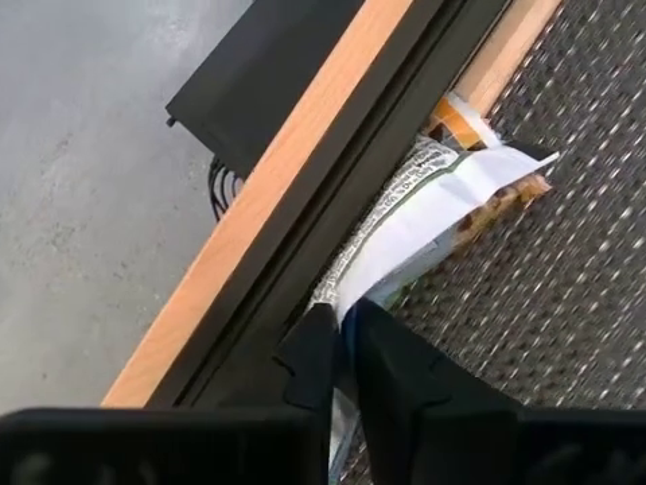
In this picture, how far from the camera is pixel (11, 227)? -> 91 cm
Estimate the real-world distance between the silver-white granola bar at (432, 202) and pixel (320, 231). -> 3 cm
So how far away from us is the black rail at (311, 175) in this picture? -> 12 cm
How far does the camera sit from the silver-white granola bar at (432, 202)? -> 11 cm
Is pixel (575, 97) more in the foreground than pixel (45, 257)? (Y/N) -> Y
